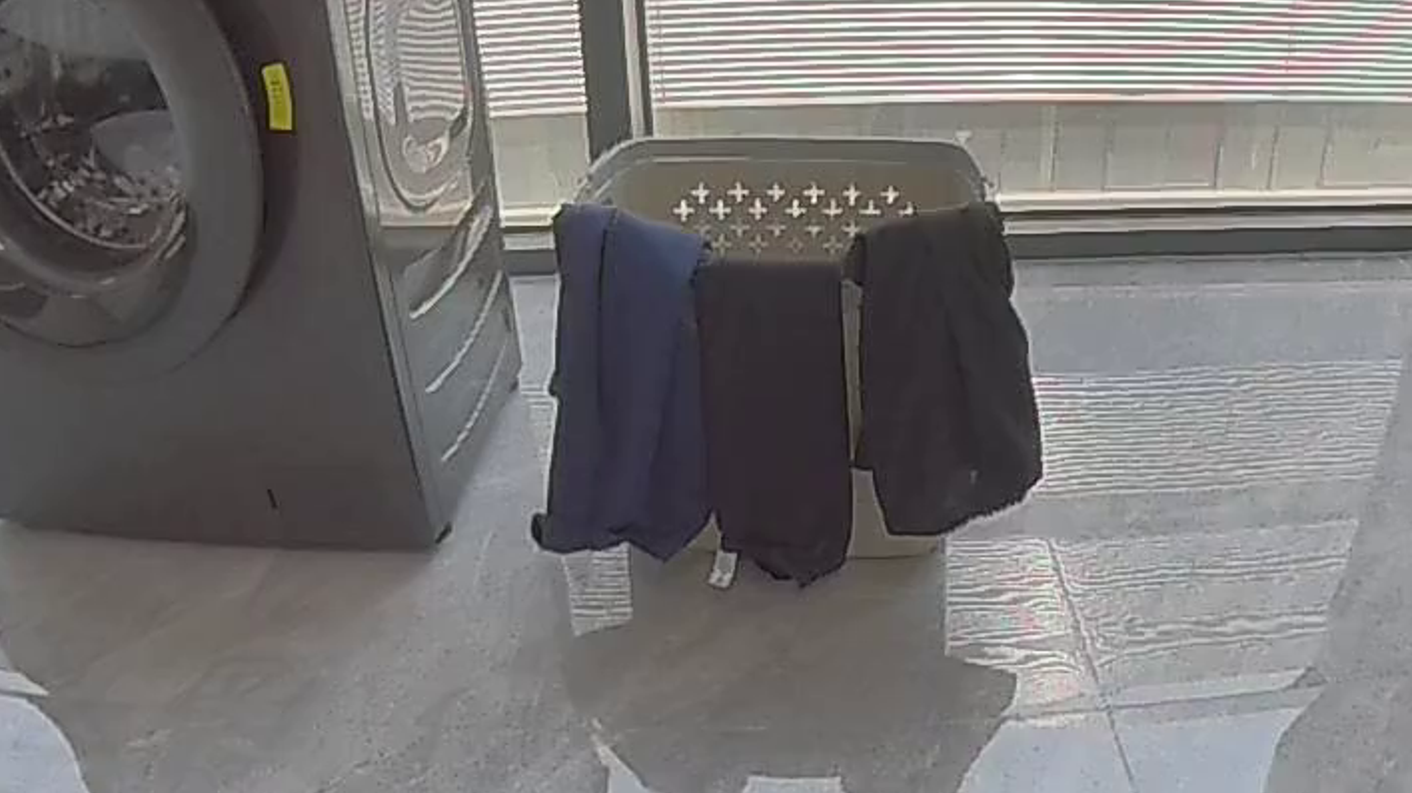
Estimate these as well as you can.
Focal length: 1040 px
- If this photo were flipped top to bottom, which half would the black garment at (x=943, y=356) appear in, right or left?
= right
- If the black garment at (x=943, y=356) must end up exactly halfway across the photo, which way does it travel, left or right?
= left
